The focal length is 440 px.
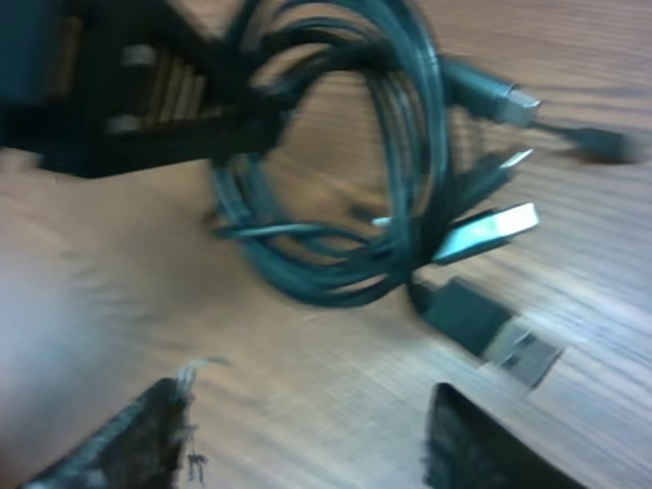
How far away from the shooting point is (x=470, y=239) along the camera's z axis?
0.14m

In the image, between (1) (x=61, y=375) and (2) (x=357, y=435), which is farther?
(1) (x=61, y=375)

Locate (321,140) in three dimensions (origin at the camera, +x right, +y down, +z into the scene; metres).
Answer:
(-0.004, -0.080, 0.340)

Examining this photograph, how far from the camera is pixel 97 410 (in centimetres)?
35.5

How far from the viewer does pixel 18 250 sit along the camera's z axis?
458mm

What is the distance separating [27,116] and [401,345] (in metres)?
0.23

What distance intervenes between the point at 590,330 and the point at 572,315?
1.1 centimetres

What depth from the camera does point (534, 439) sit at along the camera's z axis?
0.767 feet

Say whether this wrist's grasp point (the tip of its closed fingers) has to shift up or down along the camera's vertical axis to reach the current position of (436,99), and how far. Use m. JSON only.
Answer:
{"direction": "up", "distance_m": 0.078}

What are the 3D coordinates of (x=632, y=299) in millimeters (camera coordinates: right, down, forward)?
(161, 29, 234)

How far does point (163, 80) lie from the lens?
0.455 feet

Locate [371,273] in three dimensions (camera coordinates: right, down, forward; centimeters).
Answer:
(1.6, 1.0, 15.4)

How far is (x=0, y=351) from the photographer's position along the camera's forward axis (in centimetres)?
42.5

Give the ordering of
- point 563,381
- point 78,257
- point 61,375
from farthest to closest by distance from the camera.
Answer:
point 78,257 → point 61,375 → point 563,381

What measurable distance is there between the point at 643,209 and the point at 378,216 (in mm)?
150

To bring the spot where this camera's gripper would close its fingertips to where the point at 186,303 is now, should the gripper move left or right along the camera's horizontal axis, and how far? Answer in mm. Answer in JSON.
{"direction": "left", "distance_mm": 108}

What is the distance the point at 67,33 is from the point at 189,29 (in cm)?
3.8

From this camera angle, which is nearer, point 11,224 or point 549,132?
point 549,132

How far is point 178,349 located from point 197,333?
21 mm

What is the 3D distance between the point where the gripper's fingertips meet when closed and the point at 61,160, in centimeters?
10.0

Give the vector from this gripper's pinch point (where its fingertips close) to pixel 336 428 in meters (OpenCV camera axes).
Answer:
(0.009, 0.081, 0.181)

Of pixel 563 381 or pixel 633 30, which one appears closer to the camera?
pixel 563 381

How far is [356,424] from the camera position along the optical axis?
0.891 feet

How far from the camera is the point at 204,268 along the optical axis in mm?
351

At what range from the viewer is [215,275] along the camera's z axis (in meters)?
0.34

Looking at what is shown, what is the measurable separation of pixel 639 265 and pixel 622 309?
0.03m

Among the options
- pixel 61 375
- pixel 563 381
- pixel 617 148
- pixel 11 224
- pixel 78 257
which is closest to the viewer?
pixel 563 381
